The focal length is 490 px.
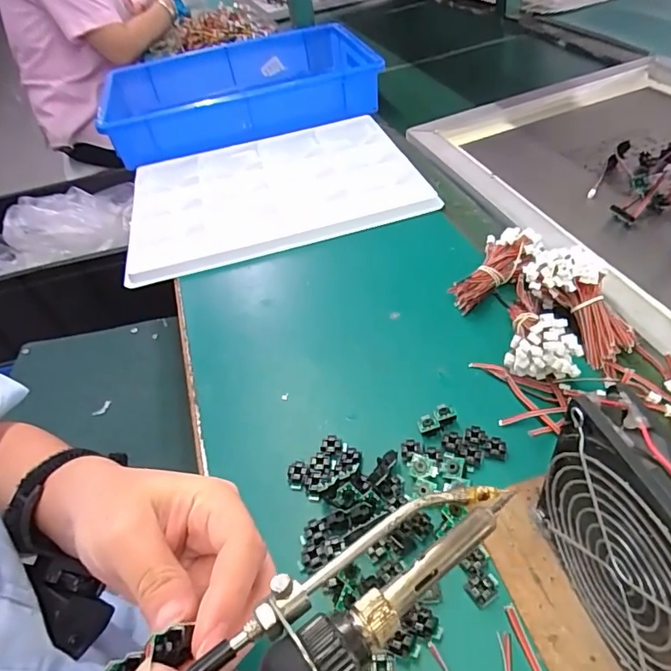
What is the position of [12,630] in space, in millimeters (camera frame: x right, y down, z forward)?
(-141, 129, 218)

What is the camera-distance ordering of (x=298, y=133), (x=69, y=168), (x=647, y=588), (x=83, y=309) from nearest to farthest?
(x=647, y=588) < (x=298, y=133) < (x=83, y=309) < (x=69, y=168)

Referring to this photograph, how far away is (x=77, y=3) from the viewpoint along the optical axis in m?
1.125

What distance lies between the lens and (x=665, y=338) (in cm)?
38.5

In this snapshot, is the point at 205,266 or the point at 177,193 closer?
the point at 205,266

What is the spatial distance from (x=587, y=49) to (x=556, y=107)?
11.96 inches

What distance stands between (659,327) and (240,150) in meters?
0.595

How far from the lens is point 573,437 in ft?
0.775

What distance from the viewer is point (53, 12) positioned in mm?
1135

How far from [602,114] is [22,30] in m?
1.285

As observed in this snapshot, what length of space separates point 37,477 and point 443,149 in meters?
0.595

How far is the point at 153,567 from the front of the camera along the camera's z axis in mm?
187

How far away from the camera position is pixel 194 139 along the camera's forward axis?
747mm

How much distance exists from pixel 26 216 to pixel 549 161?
1071 mm

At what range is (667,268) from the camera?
0.484 metres

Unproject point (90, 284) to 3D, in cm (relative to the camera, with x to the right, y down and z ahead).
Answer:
(-50.5, -10.6, 102.6)

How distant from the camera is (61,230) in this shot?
43.19 inches

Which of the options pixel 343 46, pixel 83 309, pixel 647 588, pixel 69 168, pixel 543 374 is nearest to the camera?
pixel 647 588

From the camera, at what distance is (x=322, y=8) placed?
4.686 ft

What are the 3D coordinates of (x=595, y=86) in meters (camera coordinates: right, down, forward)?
(0.399, -0.382, 0.752)

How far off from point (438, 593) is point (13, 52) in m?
1.498

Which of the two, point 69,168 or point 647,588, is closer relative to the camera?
point 647,588

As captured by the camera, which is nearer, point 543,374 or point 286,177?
point 543,374
